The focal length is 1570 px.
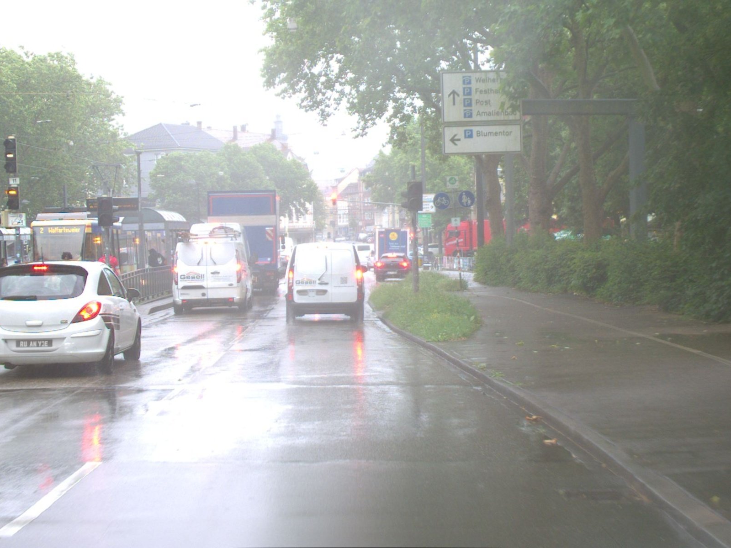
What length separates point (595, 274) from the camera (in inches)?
1567

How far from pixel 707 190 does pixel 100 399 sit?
47.4 feet

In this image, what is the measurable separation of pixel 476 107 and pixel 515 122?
38.4 inches

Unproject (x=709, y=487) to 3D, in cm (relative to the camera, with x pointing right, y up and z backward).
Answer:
(214, -132, -974)

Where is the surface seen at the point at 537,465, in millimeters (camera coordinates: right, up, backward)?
(3963, -4392, -36142)

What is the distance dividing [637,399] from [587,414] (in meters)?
1.34

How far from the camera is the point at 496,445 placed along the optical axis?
118 ft

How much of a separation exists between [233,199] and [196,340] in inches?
670

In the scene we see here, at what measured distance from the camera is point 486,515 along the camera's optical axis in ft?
118

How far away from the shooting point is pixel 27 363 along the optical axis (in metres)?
18.5

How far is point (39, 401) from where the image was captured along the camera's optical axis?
18.5 metres

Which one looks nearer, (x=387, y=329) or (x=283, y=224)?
(x=387, y=329)

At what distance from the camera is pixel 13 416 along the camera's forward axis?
1851 centimetres

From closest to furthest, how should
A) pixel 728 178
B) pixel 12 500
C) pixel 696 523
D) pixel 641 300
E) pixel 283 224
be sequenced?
pixel 696 523 < pixel 12 500 < pixel 728 178 < pixel 641 300 < pixel 283 224

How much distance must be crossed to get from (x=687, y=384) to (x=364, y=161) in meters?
20.7

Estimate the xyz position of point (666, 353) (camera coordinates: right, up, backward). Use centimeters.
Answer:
(396, -105, -2063)

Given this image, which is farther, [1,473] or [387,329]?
[387,329]

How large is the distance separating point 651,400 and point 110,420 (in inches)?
271

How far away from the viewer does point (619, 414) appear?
13866 millimetres

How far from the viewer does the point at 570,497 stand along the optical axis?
9.88 meters

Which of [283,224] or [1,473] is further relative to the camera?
[283,224]

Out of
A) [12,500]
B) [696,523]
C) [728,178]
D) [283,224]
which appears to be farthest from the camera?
[283,224]

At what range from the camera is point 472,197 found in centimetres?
5268
